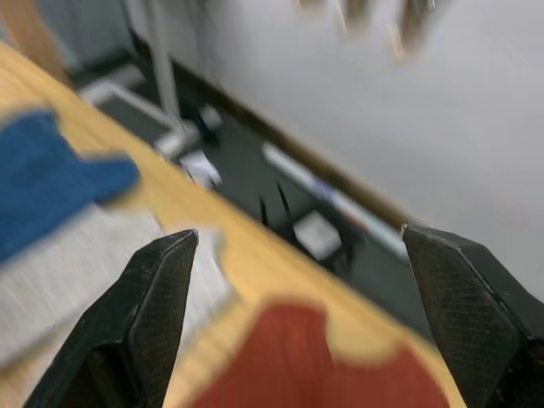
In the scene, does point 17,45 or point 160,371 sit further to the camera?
point 17,45

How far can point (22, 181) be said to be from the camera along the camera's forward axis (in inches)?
12.81

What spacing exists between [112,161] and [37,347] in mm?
182

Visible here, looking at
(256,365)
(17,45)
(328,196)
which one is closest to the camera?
(256,365)

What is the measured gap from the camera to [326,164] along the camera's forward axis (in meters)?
1.120

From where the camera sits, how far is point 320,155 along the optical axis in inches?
44.54

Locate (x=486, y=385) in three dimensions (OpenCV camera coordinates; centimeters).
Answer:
(4.3, 3.8, 6.6)

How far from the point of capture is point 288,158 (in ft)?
3.858

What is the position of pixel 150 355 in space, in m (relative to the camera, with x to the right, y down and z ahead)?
(-0.025, 0.032, 0.068)

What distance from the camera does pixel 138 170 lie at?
349mm

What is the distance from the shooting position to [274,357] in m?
0.251

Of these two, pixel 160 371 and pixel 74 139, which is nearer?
pixel 160 371

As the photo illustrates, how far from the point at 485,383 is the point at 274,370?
0.671 feet

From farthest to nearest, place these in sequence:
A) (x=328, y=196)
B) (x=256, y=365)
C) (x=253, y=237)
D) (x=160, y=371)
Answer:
(x=328, y=196)
(x=253, y=237)
(x=256, y=365)
(x=160, y=371)

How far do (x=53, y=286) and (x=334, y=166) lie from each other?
951mm

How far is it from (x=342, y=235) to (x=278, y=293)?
751mm

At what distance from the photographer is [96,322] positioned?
0.205 feet

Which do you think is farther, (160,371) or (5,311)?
(5,311)

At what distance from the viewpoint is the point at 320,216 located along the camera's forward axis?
3.416 feet

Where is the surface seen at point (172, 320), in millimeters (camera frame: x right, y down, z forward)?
(-25, 30, 82)

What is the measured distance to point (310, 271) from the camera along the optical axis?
30.0 centimetres

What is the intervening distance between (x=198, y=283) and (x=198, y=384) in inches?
2.98

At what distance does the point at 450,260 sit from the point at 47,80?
0.528m
